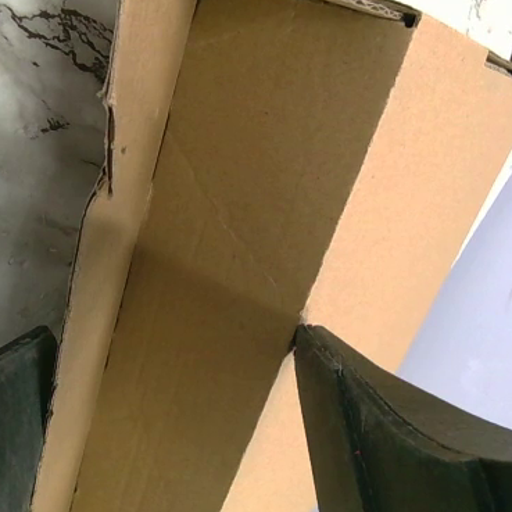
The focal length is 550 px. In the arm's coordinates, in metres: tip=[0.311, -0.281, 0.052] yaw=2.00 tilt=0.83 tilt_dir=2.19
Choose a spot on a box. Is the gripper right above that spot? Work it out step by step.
Box: pixel (332, 128)
Going straight down, the gripper lands at: (120, 295)
Gap right in the picture ≈ 0.035 m
Gap up in the picture ≈ 0.054 m
Picture right, in the arm's axes = (cos(yaw), sin(yaw)) = (cos(2.00), sin(2.00)) = (-0.416, 0.909)
Picture up, in the arm's axes = (-sin(yaw), cos(yaw)) = (-0.909, -0.416)
Move = gap right * picture right + gap up * picture up = 0.035 * (-0.416, 0.909) + 0.054 * (-0.909, -0.416) = (-0.064, 0.009) m
New position = tip + move = (0.311, -0.281) + (-0.064, 0.009) = (0.247, -0.272) m
Length of the move = sqrt((-0.064)^2 + 0.009^2) = 0.065 m
Lined up (within 0.02 m)? 0.065 >= 0.02, so no
